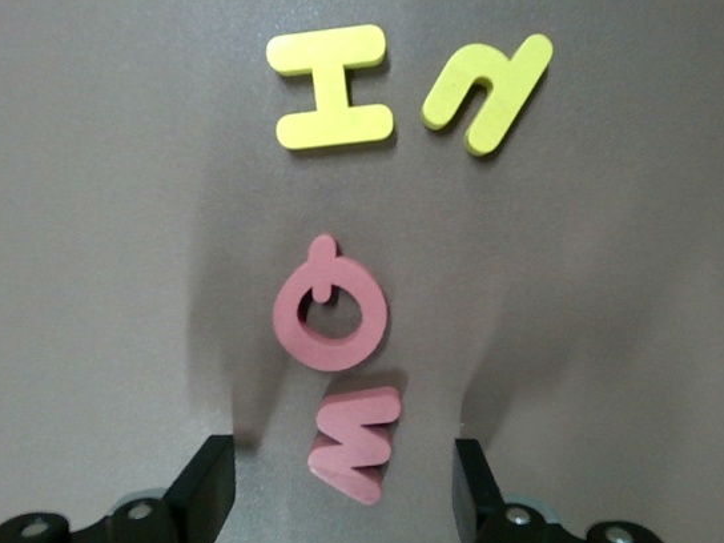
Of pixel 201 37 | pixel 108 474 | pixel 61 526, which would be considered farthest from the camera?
pixel 108 474

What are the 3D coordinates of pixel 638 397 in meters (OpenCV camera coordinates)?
(0.084, 0.038, 0.153)

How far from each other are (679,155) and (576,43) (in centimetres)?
4.3

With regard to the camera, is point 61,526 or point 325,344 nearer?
point 61,526

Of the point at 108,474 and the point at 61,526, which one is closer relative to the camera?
the point at 61,526

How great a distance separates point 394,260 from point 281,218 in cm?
3.5

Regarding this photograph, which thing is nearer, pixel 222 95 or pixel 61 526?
pixel 61 526

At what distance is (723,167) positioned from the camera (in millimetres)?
142

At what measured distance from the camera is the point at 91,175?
153 millimetres

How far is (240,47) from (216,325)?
0.080 metres

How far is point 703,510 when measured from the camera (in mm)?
157

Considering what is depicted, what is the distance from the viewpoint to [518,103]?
0.137m

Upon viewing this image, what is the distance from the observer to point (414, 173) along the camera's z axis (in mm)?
147

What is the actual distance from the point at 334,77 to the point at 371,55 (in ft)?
0.038

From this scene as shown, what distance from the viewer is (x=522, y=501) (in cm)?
15.8

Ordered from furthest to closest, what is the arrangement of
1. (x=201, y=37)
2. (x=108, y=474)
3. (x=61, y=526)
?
1. (x=108, y=474)
2. (x=201, y=37)
3. (x=61, y=526)

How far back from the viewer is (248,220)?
0.499 feet

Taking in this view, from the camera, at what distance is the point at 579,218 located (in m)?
0.147

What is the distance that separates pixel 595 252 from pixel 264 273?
0.097m

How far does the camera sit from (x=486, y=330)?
15.3 cm

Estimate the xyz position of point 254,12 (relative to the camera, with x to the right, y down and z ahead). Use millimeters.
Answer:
(-30, -71, 144)

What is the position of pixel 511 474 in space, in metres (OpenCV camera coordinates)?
(0.047, 0.064, 0.159)

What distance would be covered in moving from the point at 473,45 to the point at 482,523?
0.119m
